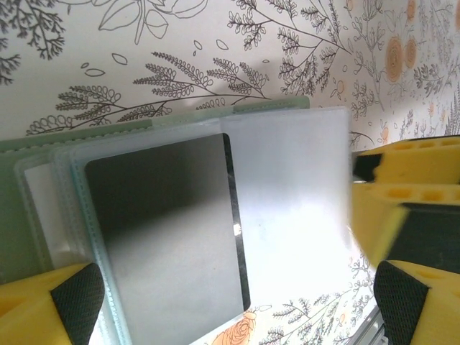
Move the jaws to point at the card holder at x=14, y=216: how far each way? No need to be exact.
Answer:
Left 7 cm, up 2 cm
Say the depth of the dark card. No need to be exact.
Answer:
~10 cm
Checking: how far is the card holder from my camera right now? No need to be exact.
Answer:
~8 cm
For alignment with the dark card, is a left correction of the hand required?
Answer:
Yep
